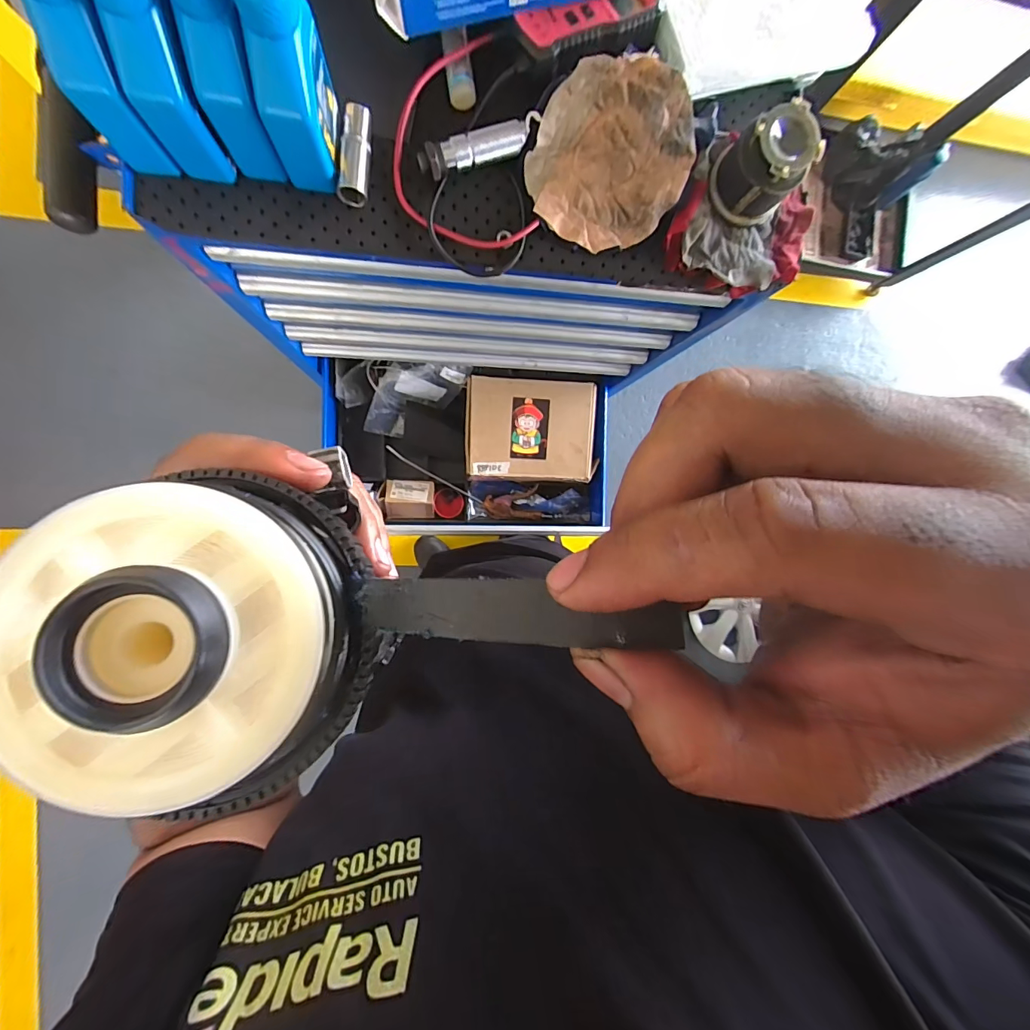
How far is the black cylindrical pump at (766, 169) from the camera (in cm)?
43.1
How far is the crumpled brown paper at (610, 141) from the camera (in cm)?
43.3
